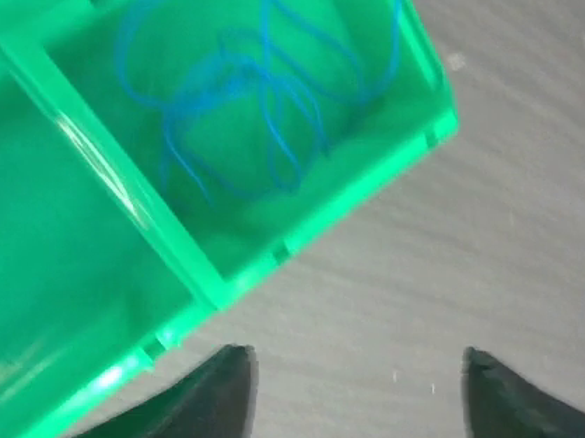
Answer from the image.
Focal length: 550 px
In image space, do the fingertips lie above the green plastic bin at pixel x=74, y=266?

No.

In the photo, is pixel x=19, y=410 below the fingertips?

Yes.

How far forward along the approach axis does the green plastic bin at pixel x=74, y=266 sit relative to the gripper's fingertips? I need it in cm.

10.0 cm in the pointing direction.

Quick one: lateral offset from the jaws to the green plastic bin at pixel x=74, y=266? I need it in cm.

My estimate is 14.0 cm to the left.

